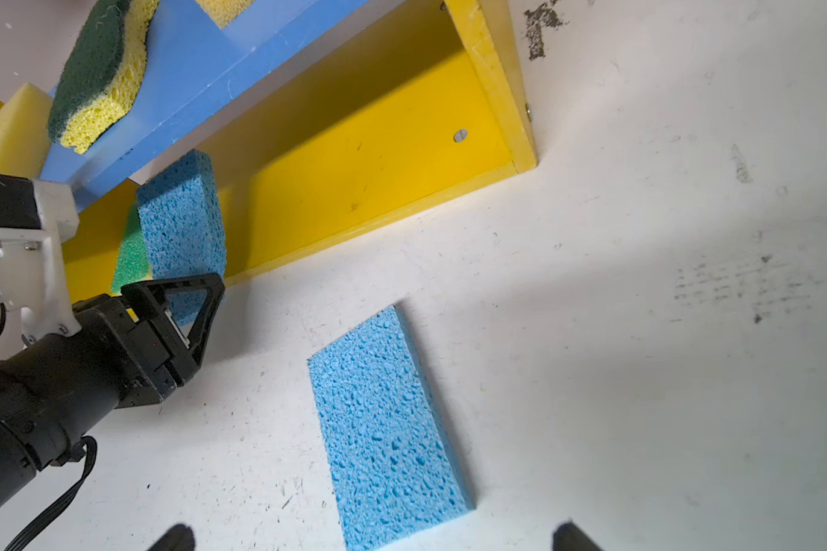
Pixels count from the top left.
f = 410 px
Q1. To correct an aim that landed on the green sponge located at <104, 70> when the blue sponge located at <397, 479> was the target, which way in the image should it move, left or right?
1: right 2: left
A1. 1

Q2. To swap the places of the blue sponge located at <397, 479> and the green sponge located at <104, 70>, which way in the image must the blue sponge located at <397, 479> move, right or left?
1: left 2: right
A2. 1

Q3. Treating the picture as a map oriented with south at the top, which is further south: the green sponge located at <104, 70> or the blue sponge located at <397, 479>?
1: the green sponge 2: the blue sponge
A3. 1

